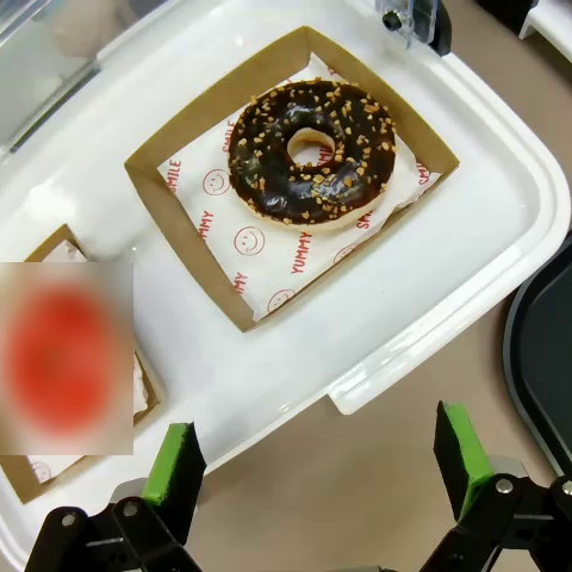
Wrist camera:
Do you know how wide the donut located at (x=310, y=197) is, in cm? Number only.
8.7
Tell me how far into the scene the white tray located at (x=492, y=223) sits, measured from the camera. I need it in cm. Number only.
22.1
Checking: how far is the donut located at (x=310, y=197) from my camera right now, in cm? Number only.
21.0
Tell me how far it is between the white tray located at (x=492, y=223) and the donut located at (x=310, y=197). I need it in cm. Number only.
10.6
